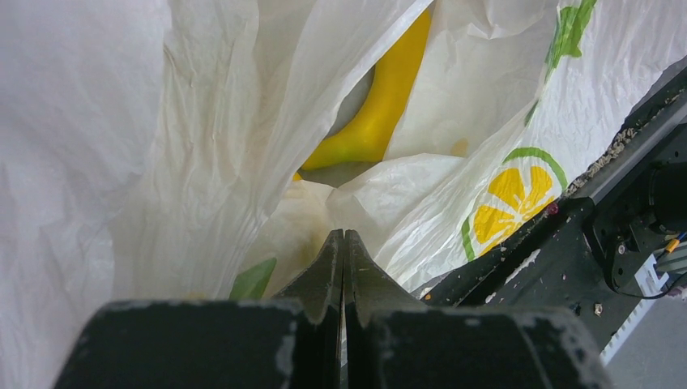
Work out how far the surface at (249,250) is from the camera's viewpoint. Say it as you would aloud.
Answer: Thirteen centimetres.
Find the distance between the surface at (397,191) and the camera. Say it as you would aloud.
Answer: Fifteen centimetres.
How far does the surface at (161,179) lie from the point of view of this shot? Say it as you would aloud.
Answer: Thirteen centimetres.
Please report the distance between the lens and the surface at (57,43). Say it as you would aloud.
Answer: Twelve centimetres.
